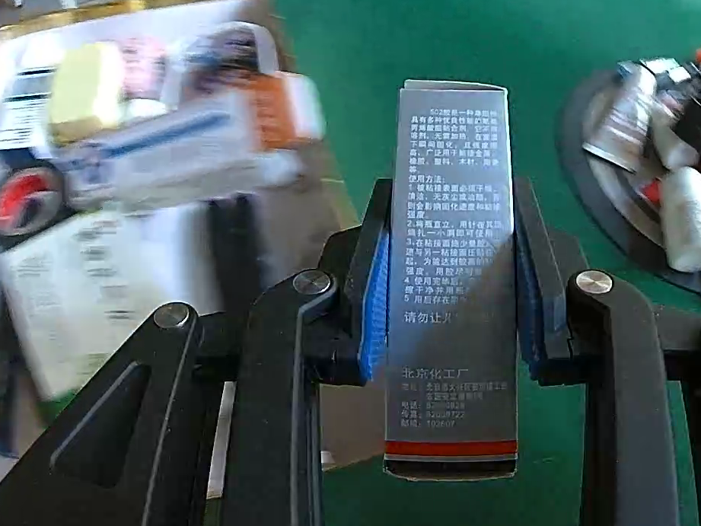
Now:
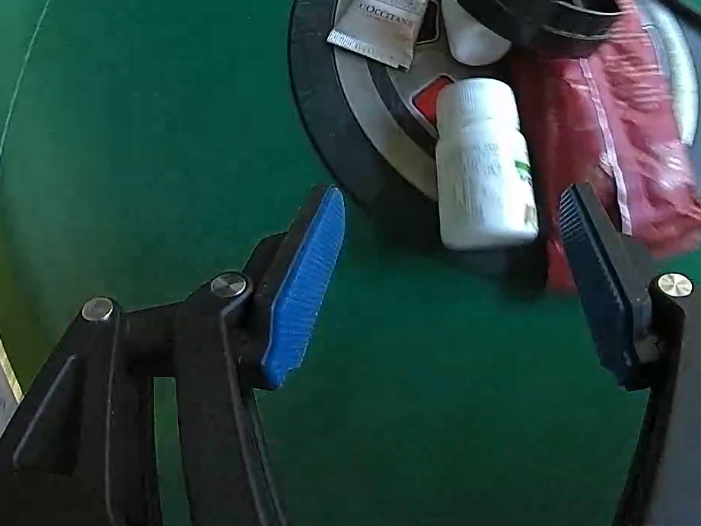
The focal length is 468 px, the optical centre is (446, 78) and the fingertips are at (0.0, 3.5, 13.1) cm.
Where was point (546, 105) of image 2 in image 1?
out of view
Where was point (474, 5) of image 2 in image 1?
[682, 130]
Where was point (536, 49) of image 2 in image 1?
out of view
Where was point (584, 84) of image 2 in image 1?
out of view
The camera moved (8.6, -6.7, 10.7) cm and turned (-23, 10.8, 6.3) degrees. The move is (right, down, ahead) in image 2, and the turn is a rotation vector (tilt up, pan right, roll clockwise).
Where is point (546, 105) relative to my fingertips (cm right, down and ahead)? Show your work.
Match in image 1: out of view, so can't triangulate
Estimated depth: about 18.3 cm
Right of the camera = (x - centre x) * depth / focal length = (546 - 446) * 18.3 / 468 = 3.9 cm
Down from the camera = (y - centre y) * depth / focal length = (105 - 78) * 18.3 / 468 = 1.1 cm
From the fingertips = (right, down, depth) - fingertips = (3.9, 1.1, 18.3) - (0.0, 3.5, 13.1) = (3.9, -2.4, 5.2) cm
If I closed now, would that point be between the fingertips? no
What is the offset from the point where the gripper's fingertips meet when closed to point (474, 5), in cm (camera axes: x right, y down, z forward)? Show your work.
Match in image 1: (682, 130)
Lens distortion: too large to triangulate
Estimated depth: about 18.1 cm
Right of the camera = (x - centre x) * depth / focal length = (474 - 446) * 18.1 / 468 = 1.1 cm
Down from the camera = (y - centre y) * depth / focal length = (5 - 78) * 18.1 / 468 = -2.8 cm
From the fingertips = (right, down, depth) - fingertips = (1.1, -2.8, 18.1) - (0.0, 3.5, 13.1) = (1.1, -6.3, 5.0) cm
If I closed now, would that point be between the fingertips? no
